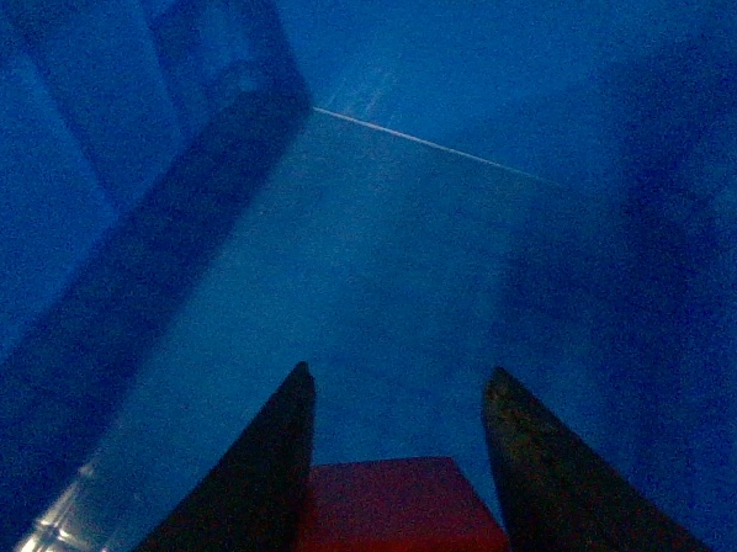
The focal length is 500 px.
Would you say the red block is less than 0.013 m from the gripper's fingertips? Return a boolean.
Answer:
false
